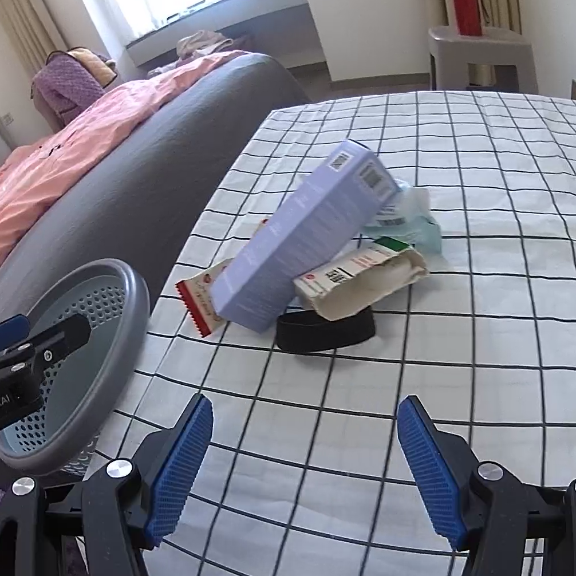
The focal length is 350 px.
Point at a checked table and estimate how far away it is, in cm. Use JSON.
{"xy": [535, 329], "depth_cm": 20.3}
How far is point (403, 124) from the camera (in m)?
0.42
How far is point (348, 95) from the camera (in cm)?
163.6
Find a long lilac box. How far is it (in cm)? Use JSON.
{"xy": [300, 237], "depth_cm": 22.4}
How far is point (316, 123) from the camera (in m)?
0.48
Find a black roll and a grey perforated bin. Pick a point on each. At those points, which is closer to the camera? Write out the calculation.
Black roll: at (326, 332), depth ≈ 21.9 cm
Grey perforated bin: at (122, 340), depth ≈ 26.9 cm
Depths: 21.9 < 26.9
Answer: black roll
